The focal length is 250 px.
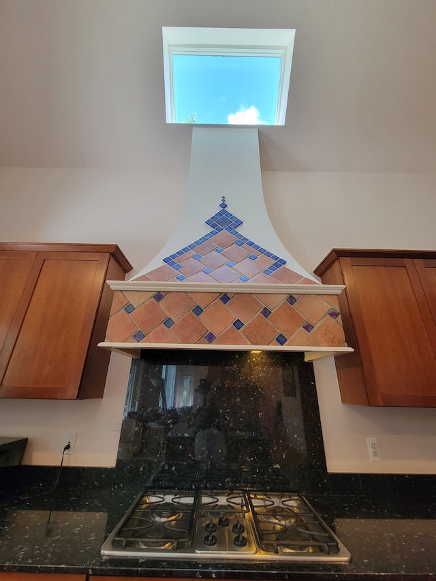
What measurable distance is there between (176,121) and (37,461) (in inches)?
97.0

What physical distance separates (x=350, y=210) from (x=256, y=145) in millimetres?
918

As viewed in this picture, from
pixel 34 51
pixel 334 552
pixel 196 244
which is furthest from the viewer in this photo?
pixel 34 51

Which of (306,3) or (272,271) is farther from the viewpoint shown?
(306,3)

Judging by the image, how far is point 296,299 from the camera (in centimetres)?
108

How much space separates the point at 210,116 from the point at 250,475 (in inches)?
98.0

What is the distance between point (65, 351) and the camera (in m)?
1.29

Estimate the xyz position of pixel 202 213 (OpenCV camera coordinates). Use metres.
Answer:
(-0.09, -0.46, 1.50)

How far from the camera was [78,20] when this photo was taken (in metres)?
1.48

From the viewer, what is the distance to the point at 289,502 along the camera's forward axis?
1231mm

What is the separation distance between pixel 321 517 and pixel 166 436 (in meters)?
0.82

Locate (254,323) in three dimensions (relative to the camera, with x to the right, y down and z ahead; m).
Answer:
(0.15, 0.14, 1.04)

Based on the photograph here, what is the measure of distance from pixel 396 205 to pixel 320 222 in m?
0.69

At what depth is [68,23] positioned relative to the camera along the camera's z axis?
1491 mm

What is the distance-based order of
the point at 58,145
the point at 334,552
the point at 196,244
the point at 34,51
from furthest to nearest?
the point at 58,145 > the point at 34,51 > the point at 196,244 > the point at 334,552

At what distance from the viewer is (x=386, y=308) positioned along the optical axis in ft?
4.49

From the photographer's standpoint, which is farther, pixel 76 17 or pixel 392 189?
pixel 392 189

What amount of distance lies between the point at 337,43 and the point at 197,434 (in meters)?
2.50

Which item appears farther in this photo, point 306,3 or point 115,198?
point 115,198

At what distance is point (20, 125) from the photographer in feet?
6.22

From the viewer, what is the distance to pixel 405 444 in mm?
1432

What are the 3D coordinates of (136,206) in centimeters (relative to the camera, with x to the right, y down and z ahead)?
(-66, -68, 203)

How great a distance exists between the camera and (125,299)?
110 centimetres
